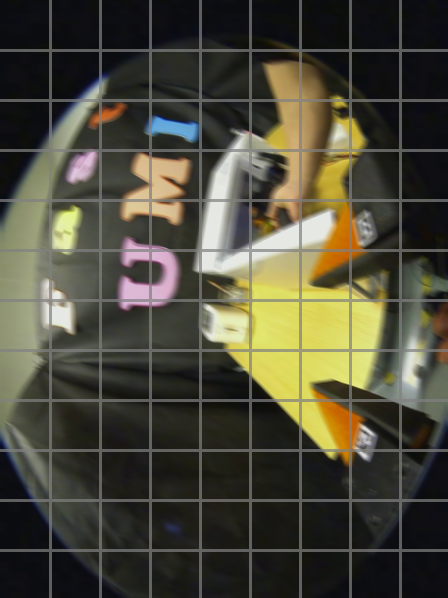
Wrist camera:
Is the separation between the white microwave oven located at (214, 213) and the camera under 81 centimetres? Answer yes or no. yes
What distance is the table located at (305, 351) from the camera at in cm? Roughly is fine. 43
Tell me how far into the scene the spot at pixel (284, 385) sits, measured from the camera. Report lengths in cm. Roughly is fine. 49
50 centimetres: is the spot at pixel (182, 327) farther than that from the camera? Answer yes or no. yes
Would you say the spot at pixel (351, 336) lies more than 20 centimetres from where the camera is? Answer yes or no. yes
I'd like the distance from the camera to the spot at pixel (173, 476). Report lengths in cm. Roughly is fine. 35
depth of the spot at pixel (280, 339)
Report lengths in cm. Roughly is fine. 54
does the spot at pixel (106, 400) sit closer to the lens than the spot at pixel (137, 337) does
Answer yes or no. yes
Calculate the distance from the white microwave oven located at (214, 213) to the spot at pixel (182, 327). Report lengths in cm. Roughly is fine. 55
